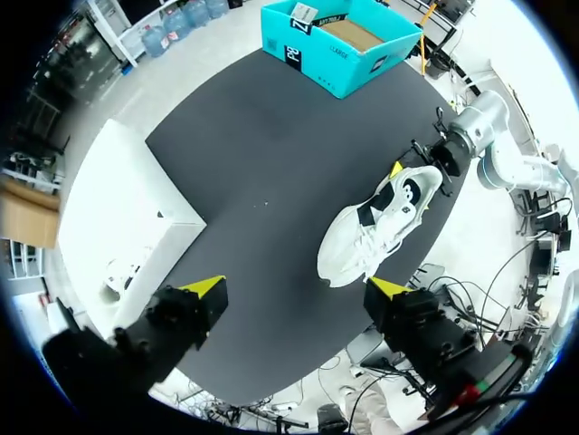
Is the surface at [235, 57] less than 20in from the camera? (yes/no)
No
Range to the surface at [408, 246], in inches?
I'd estimate 14.6in.
i need the depth for the surface at [205, 222]
Measure in inches.
It's about 13.9in away.
Tell me the distance between the camera and the surface at [262, 207]. Measure in inches.
The camera is 14.2in from the surface at [262, 207].
What's the straight distance from the surface at [363, 316] over to the surface at [408, 246], in inches?
Best guess: 7.4in.
distance camera the surface at [258, 352]
Measure in inches.
The surface at [258, 352] sits about 13.3in away.
Give me the range from the camera to the surface at [363, 316]. Measure in inches.
The depth is 14.0in.
